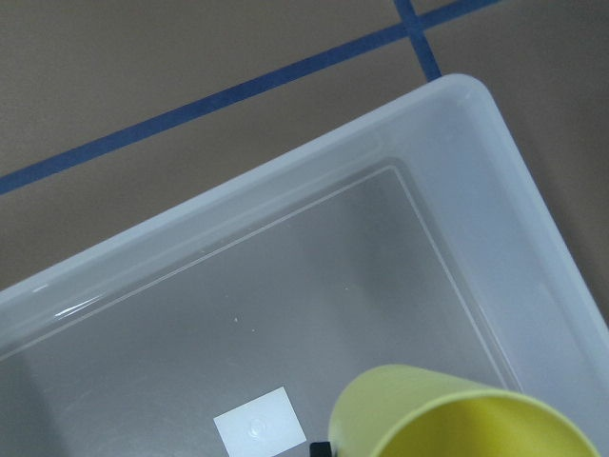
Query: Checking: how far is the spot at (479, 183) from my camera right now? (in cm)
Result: The depth is 21.3 cm.
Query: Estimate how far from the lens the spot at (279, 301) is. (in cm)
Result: Maybe 26.1 cm.
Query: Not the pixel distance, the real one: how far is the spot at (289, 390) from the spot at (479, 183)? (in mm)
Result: Around 156 mm.
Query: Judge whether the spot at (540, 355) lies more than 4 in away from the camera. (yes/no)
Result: yes
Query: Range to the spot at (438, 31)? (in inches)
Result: 10.7 in from the camera.
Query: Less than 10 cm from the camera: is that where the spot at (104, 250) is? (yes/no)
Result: no
